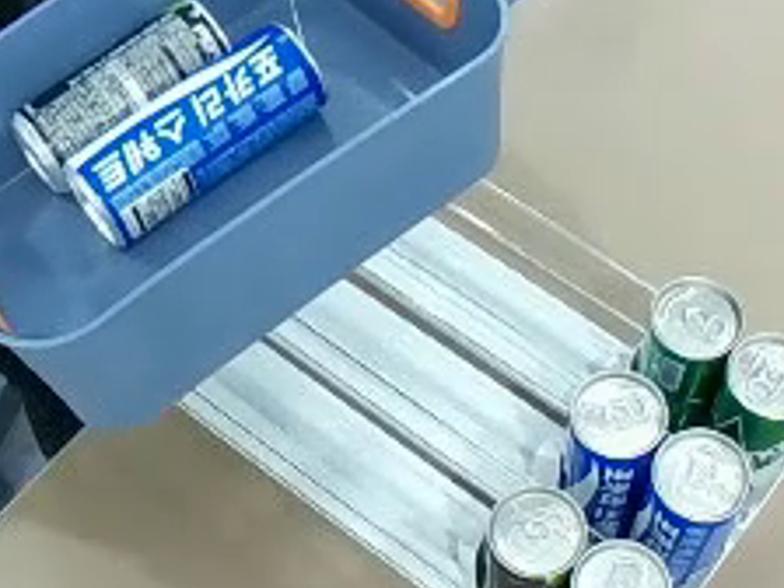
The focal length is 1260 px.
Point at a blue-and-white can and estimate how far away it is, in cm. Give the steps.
Position in the image: (211, 127)
Edges: (86, 212), (306, 57)
Apparent span = sqrt((306 - 86)^2 + (212 - 57)^2) = 269 px
Actual span: about 13.5 cm
Distance = focal length * actual span / apparent span = 1260 * 13.5 / 269 = 63.2 cm
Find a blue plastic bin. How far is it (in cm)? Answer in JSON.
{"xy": [127, 330], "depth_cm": 54.9}
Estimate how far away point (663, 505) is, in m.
0.62
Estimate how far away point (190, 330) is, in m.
0.58
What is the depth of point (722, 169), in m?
0.87
